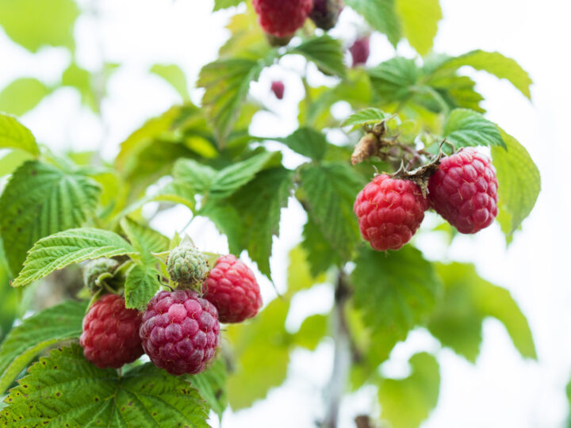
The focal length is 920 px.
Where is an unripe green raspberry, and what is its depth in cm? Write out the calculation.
Position in the image: (187, 265)
Endpoints: (170, 253), (205, 278)
Size in pixels = √((205 - 170)² + (278 - 253)²) = 43 px
Physical size ≈ 1.1 cm
Depth = focal length · physical size / size in pixels = 920 · 1.1 / 43 = 23.5 cm
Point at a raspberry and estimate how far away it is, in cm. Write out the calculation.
Position in the image: (180, 331)
Endpoints: (172, 292), (188, 372)
Size in pixels = √((188 - 172)² + (372 - 292)²) = 82 px
Physical size ≈ 2.1 cm
Depth = focal length · physical size / size in pixels = 920 · 2.1 / 82 = 23.6 cm
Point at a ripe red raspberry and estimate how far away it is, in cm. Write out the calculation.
Position in the image: (465, 191)
Endpoints: (460, 150), (471, 232)
Size in pixels = √((471 - 460)² + (232 - 150)²) = 83 px
Physical size ≈ 2.2 cm
Depth = focal length · physical size / size in pixels = 920 · 2.2 / 83 = 24.4 cm
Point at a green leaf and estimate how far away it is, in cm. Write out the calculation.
Position in the image: (70, 251)
Endpoints: (12, 283), (123, 238)
Size in pixels = √((123 - 12)² + (283 - 238)²) = 120 px
Physical size ≈ 3.1 cm
Depth = focal length · physical size / size in pixels = 920 · 3.1 / 120 = 23.8 cm
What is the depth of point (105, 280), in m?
0.26
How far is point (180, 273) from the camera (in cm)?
24.2
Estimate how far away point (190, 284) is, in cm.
24.6
